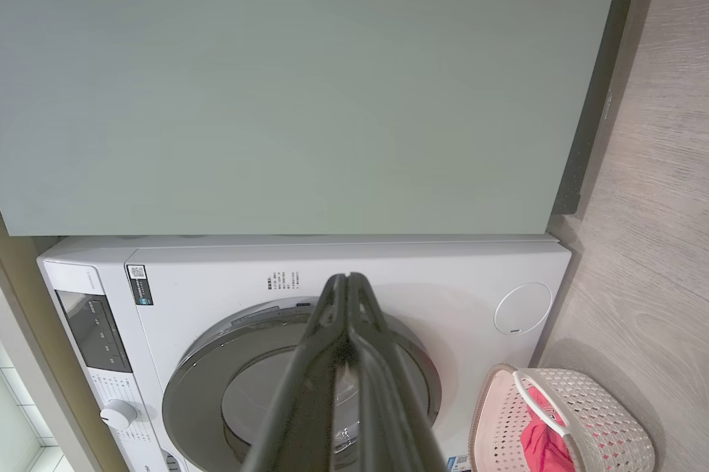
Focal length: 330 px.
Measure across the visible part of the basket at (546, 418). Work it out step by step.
Real size: about 26.8 cm
Opposite edges: (474, 418), (634, 418)
Size in the image = 634 - 474 = 160 px
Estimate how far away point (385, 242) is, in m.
0.534
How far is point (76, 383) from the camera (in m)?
0.579
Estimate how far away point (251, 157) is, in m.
0.443
